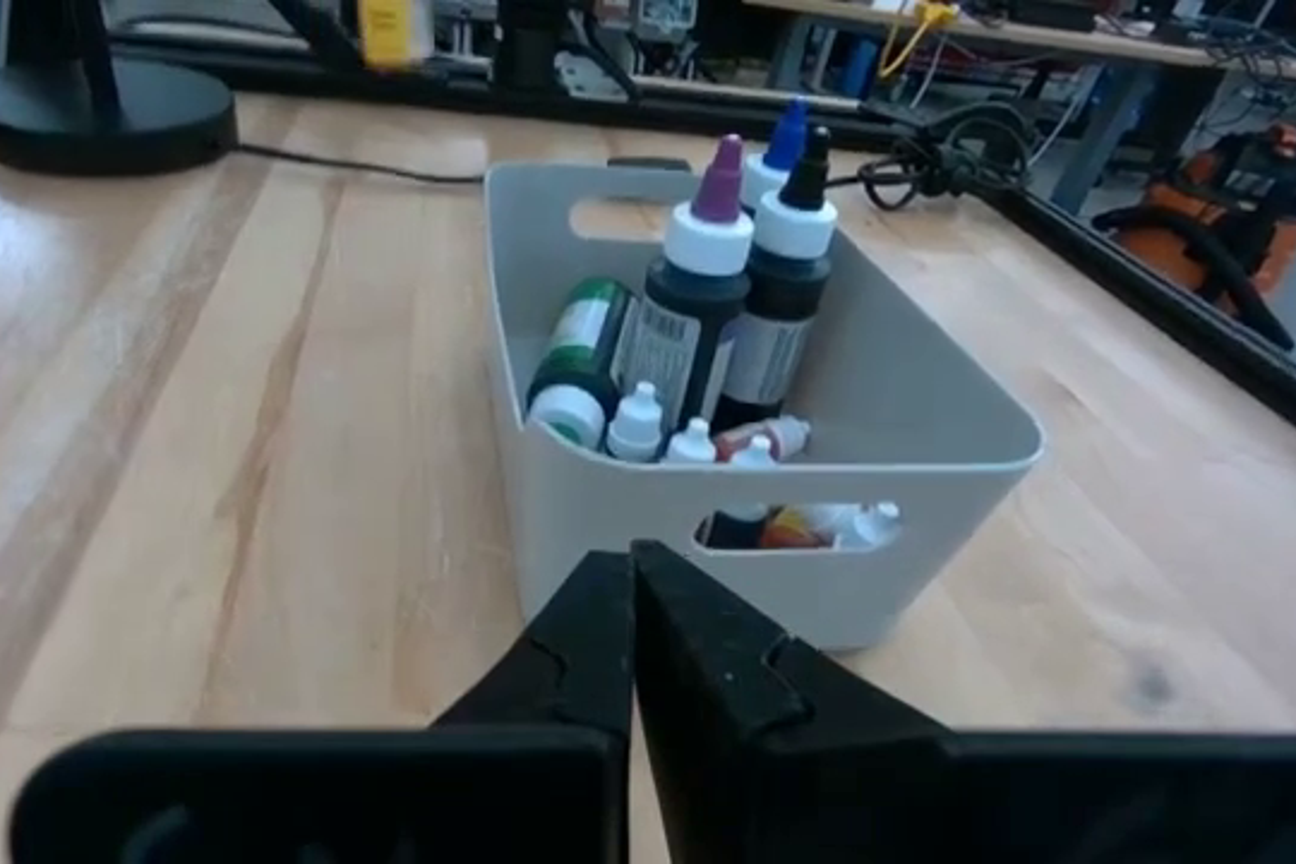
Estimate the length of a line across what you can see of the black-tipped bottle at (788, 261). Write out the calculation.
Real size: about 10.7 cm
Edges: (755, 421), (817, 128)
Size in the image = sqrt((817 - 755)^2 + (421 - 128)^2) = 299 px
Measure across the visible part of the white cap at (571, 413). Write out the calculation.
Real size: about 2.6 cm
Edges: (535, 395), (602, 429)
Size in the image = sqrt((602 - 535)^2 + (429 - 395)^2) = 75 px
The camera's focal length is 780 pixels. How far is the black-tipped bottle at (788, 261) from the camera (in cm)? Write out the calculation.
Distance = focal length * real size / size in the image = 780 * 10.7 / 299 = 27.9 cm
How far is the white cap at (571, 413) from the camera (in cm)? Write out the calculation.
Distance = focal length * real size / size in the image = 780 * 2.6 / 75 = 27.0 cm
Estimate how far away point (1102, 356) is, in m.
0.430
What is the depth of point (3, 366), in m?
0.302
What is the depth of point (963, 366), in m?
0.237
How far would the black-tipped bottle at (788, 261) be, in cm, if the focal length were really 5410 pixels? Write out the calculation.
Distance = focal length * real size / size in the image = 5410 * 10.7 / 299 = 193.6 cm
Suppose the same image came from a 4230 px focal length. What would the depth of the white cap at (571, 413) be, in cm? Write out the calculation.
Distance = focal length * real size / size in the image = 4230 * 2.6 / 75 = 146.6 cm
